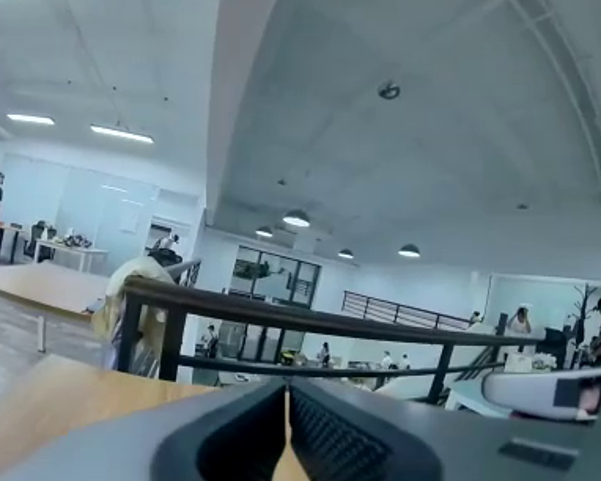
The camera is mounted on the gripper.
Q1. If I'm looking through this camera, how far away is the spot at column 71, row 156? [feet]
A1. 11.6

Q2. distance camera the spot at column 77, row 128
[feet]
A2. 11.3

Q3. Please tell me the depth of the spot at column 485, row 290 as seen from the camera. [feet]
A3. 15.7

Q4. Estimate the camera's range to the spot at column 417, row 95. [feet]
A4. 8.1

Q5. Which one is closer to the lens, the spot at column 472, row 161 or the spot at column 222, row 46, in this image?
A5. spot at column 222, row 46

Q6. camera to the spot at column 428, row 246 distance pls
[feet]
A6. 19.5

